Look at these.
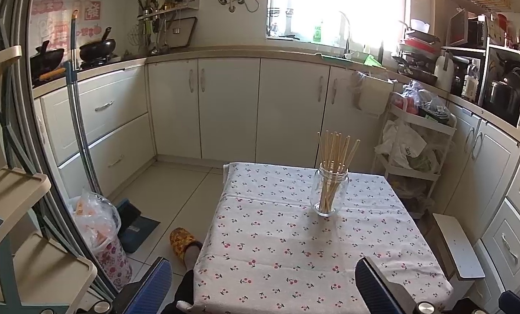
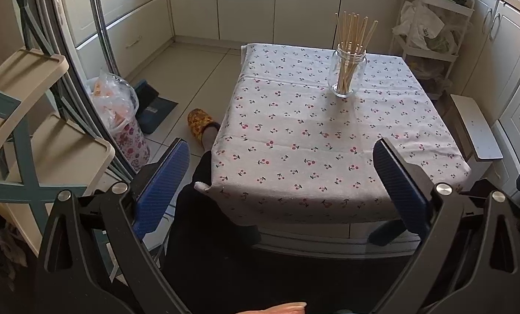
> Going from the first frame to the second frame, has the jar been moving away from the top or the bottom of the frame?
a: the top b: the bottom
b
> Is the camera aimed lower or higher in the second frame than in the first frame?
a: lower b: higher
a
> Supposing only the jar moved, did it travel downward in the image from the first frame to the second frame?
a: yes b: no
b
